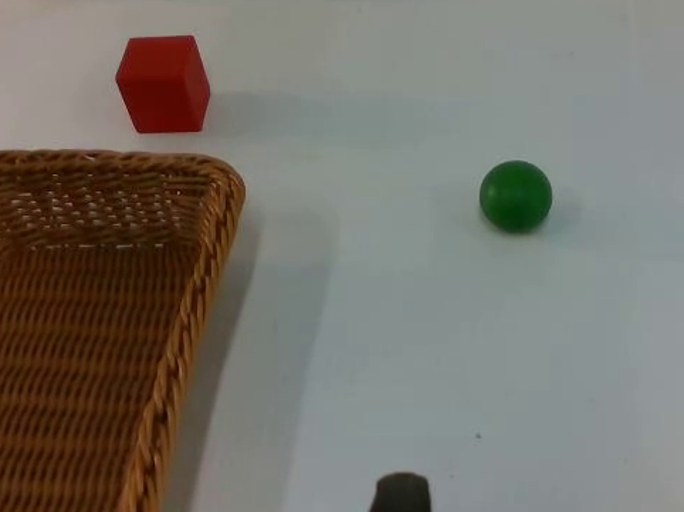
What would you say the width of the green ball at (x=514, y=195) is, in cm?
4

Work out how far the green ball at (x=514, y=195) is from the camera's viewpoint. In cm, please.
51

